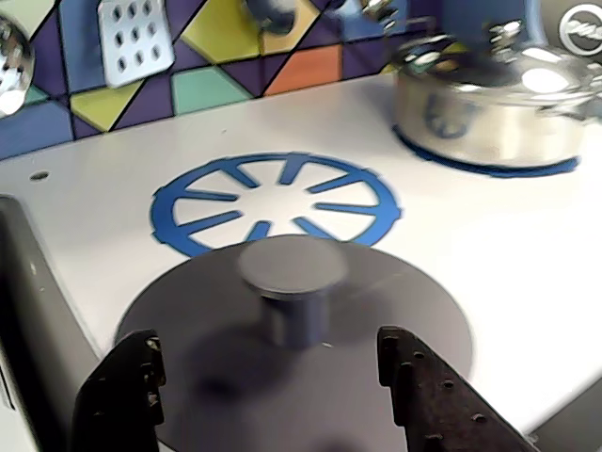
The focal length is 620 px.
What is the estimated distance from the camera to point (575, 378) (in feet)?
0.49

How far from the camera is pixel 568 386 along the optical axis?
0.485ft

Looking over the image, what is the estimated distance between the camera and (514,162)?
0.867 ft

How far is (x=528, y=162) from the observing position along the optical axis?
26.3 centimetres

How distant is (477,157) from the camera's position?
269mm

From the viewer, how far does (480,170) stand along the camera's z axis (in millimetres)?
271
